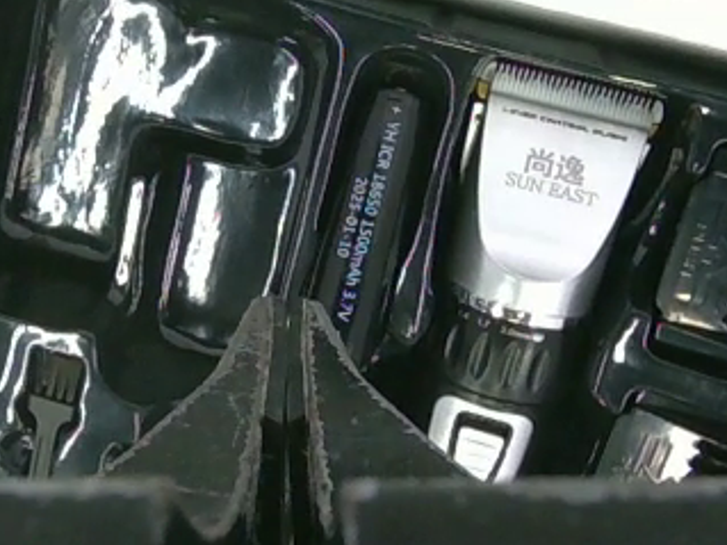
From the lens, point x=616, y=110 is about 21cm away.
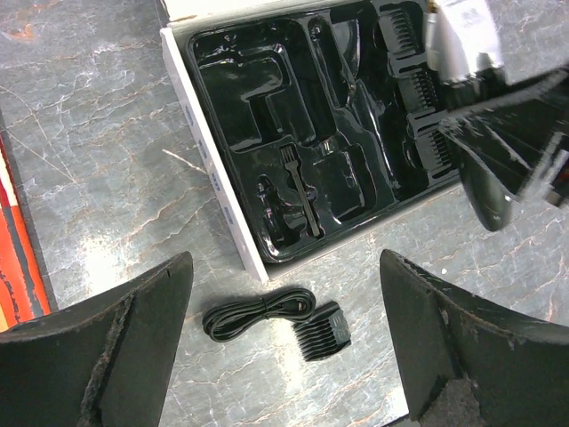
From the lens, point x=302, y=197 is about 30cm away.
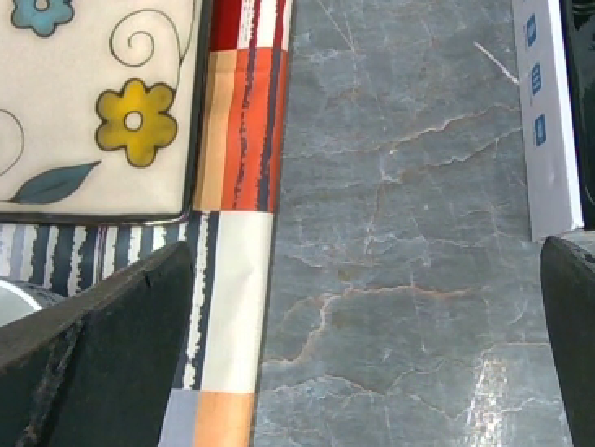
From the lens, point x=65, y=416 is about 9cm away.
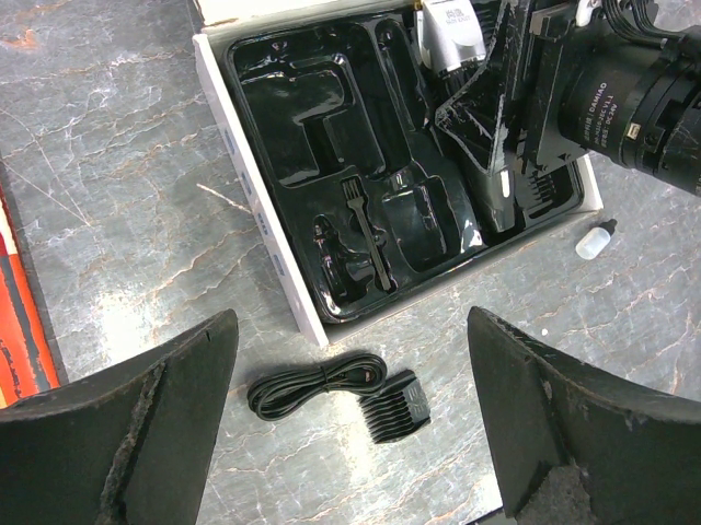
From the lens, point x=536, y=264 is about 42cm away.
